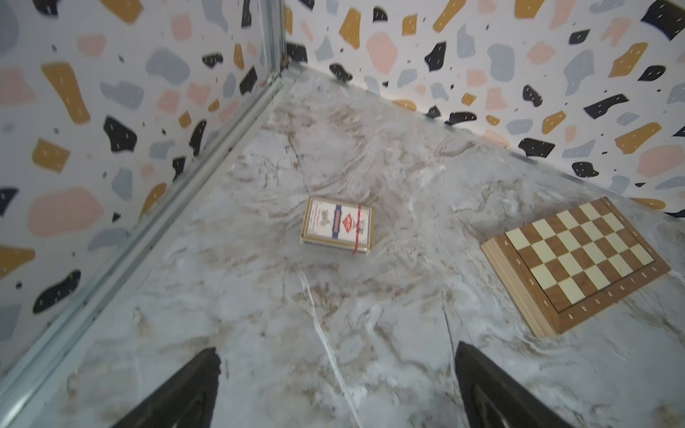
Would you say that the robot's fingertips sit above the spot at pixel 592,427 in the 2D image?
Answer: Yes.
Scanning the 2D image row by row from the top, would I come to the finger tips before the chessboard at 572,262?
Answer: No.
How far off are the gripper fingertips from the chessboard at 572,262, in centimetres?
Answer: The fingertips are 38.3 cm from the chessboard at 572,262.
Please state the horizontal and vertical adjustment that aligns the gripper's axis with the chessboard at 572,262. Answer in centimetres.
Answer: To center the chessboard at 572,262 on the tool axis, the gripper moves 31.1 cm to the right and 10.0 cm down.
